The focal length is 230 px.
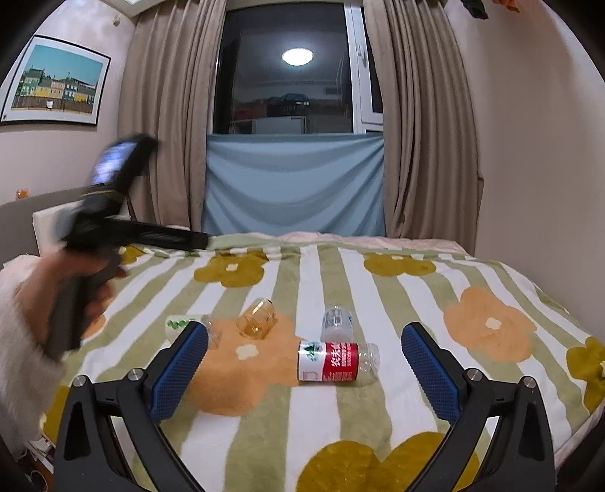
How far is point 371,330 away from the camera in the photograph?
453mm

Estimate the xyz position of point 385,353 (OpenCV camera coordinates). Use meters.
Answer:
(0.152, 0.173, 0.380)

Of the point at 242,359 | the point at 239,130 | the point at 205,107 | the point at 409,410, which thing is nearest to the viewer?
the point at 409,410

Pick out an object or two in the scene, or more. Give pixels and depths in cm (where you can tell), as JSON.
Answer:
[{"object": "dark window", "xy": [287, 72]}, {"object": "blue cloth", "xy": [295, 186], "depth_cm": 124.6}, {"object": "blue-labelled bottle", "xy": [337, 322], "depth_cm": 39.9}, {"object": "cup", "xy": [257, 318], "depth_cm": 44.6}, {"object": "red-labelled bottle", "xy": [337, 361], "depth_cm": 30.9}]

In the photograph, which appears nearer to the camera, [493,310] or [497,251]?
[493,310]

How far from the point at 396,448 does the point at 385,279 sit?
0.47 meters

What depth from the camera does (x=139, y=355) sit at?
1.127 feet

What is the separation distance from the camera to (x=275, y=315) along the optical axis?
52.4 centimetres

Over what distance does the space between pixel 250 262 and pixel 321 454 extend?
0.64 m

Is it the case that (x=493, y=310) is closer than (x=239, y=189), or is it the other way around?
(x=493, y=310)

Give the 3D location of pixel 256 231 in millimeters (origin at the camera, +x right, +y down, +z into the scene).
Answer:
(-268, -156, 1332)

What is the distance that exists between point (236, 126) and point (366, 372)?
4.705 ft

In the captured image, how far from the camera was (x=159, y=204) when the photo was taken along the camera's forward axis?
1044mm

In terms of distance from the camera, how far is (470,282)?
534 millimetres

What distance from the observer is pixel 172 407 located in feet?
0.22

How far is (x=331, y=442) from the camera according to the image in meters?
0.22

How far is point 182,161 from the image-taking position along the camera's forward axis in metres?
1.01

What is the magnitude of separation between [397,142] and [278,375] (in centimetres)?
113.8
